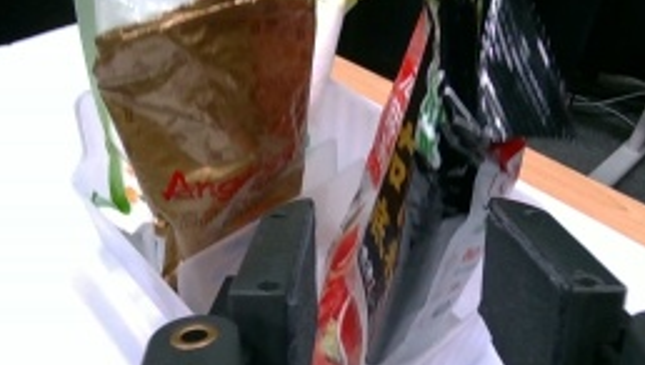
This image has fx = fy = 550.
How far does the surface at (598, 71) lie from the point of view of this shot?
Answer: 191.2 centimetres
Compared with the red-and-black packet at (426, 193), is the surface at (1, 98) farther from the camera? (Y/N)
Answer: Y
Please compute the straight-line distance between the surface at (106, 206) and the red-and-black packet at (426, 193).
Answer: 22.7 centimetres
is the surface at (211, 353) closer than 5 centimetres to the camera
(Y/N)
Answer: N
